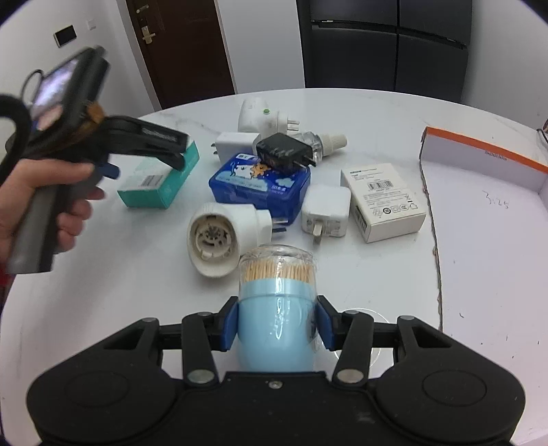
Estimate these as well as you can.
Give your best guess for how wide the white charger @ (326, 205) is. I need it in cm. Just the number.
3.9
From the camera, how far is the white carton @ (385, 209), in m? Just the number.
0.203
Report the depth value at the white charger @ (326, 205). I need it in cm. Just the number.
21.2
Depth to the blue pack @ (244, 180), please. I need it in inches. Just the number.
9.3
